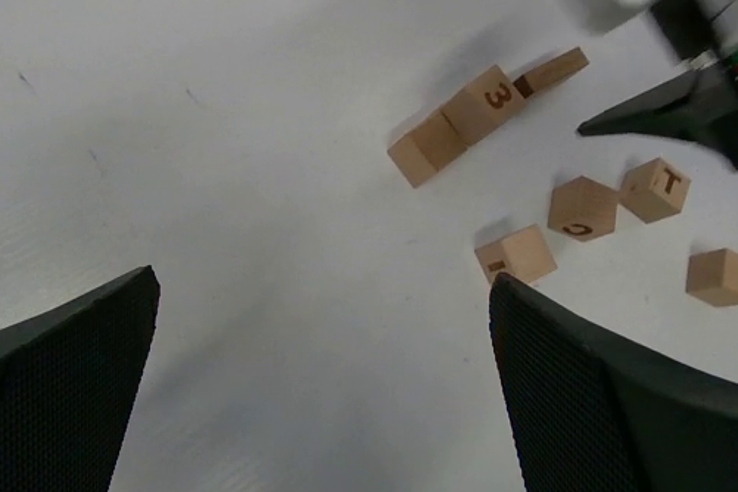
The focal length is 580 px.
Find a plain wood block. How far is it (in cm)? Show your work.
Pixel: (523, 255)
Edges: (485, 273), (548, 247)
Size in the image = √((548 − 485)² + (273 − 247)²) = 68 px
Real size ≈ 4.0 cm
Distance = focal length × real size / size in the image = 580 × 4.0 / 68 = 34.1 cm
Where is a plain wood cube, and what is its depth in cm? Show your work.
Pixel: (722, 276)
Edges: (722, 249), (722, 307)
Size in the image = 307 − 249 = 58 px
Real size ≈ 4.2 cm
Distance = focal length × real size / size in the image = 580 × 4.2 / 58 = 42.0 cm
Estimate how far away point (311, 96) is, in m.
0.354
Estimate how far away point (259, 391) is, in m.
0.298
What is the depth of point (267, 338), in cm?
30.7
